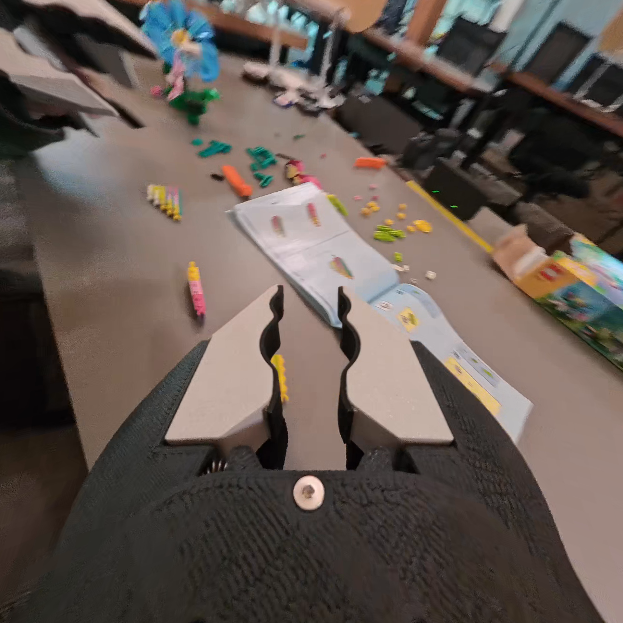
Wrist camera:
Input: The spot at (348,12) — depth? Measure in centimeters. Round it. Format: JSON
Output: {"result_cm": 56}
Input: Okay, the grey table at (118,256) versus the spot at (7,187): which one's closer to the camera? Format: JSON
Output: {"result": "grey table at (118,256)"}
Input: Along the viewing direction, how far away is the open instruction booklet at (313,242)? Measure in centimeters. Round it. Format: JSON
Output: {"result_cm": 32}
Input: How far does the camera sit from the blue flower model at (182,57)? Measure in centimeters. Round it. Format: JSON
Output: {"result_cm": 37}
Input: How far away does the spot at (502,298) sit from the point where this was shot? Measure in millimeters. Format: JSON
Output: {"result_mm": 386}
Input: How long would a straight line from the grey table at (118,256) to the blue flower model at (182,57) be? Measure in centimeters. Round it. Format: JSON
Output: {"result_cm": 33}
